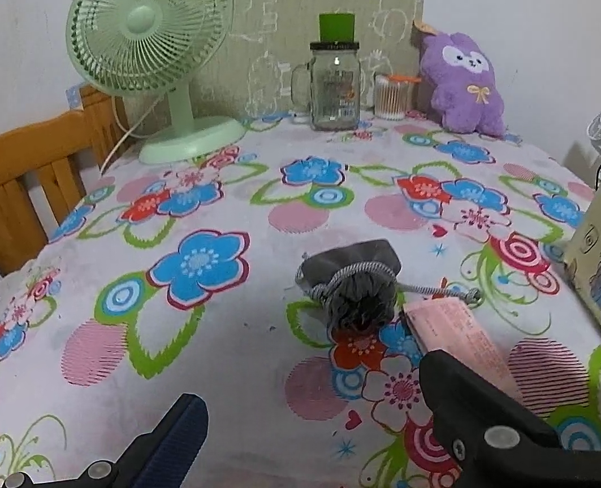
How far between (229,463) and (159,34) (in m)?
0.43

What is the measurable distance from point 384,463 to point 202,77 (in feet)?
2.12

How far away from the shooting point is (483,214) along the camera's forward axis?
296 millimetres

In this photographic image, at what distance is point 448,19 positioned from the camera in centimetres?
53.0

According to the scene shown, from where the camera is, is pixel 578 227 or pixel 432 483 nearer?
pixel 432 483

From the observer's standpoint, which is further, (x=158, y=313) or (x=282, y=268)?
(x=282, y=268)

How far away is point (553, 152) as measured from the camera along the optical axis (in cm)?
69.2

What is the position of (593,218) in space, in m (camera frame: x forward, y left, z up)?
(0.179, -0.201, 0.028)

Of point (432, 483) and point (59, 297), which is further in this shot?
point (59, 297)

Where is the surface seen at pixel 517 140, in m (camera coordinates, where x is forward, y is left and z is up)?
(0.503, -0.365, 0.196)

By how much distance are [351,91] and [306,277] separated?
0.38m

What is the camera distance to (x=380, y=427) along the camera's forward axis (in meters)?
0.15

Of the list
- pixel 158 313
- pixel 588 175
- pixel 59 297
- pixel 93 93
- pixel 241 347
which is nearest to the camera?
pixel 241 347

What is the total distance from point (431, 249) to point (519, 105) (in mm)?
624

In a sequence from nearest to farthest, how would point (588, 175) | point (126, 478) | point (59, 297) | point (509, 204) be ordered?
point (126, 478), point (59, 297), point (509, 204), point (588, 175)

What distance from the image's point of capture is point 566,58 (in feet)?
1.80

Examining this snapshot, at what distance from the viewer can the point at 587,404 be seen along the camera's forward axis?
0.430 feet

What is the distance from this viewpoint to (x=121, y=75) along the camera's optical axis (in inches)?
14.13

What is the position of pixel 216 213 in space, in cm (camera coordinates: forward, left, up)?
(33.0, 8.1, 3.0)

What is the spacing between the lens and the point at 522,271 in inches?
8.99

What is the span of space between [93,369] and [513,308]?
0.28m

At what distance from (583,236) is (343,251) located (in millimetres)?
177

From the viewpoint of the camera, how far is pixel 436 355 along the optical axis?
8.8 cm
